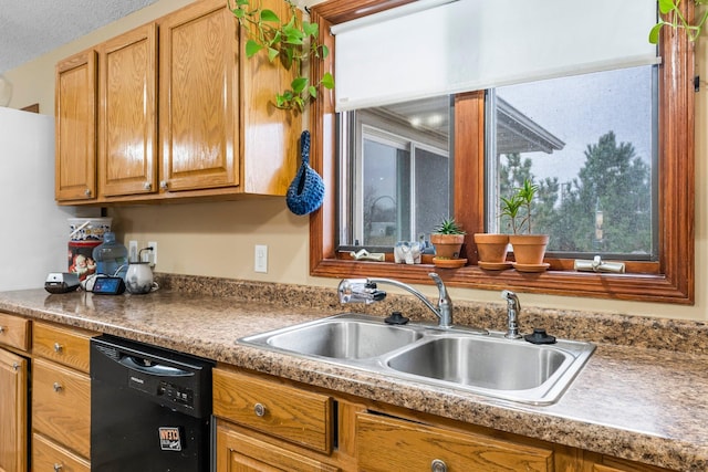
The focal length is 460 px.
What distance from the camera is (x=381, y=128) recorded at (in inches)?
75.5

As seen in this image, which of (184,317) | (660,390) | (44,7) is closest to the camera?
(660,390)

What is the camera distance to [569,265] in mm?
1425

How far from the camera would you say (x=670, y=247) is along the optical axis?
120cm

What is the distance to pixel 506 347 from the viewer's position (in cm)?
129

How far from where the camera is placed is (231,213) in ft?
7.11

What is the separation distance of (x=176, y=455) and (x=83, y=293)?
133 centimetres

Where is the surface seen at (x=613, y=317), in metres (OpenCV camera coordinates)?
(0.71, 0.22, 1.26)

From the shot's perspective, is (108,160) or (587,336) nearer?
(587,336)

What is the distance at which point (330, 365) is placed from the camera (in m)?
1.06

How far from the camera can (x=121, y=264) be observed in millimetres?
2484

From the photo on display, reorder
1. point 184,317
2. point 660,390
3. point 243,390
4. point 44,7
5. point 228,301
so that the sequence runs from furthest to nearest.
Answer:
1. point 44,7
2. point 228,301
3. point 184,317
4. point 243,390
5. point 660,390

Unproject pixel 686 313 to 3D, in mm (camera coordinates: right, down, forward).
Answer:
(858, 200, 1186)

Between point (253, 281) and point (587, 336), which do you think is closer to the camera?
point (587, 336)

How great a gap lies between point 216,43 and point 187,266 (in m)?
1.13

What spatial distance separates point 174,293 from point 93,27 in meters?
1.75

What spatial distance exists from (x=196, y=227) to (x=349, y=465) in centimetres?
162

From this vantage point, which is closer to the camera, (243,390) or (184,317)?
(243,390)

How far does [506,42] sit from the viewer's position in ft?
4.92

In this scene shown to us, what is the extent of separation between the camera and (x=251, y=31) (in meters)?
1.69

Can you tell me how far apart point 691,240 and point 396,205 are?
3.17ft

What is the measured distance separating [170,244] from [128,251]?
42 centimetres

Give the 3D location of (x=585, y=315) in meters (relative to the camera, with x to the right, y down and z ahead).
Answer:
(0.65, 0.22, 1.30)
